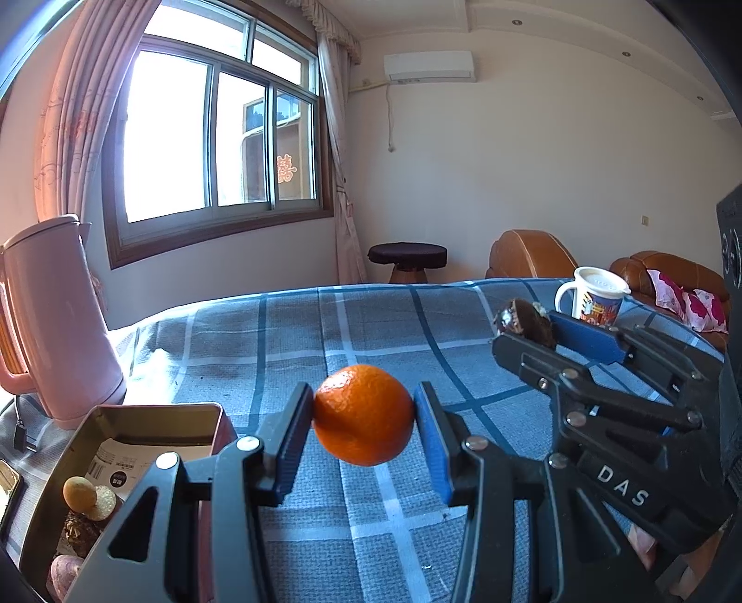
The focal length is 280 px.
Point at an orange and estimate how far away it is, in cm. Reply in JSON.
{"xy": [364, 411], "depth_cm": 10.5}
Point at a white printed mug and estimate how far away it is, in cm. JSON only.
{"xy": [601, 290], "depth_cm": 29.2}
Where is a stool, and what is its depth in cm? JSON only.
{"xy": [411, 258], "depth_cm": 196.2}
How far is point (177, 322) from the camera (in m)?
0.329
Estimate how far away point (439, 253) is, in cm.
194.9
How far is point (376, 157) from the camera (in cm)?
223.8
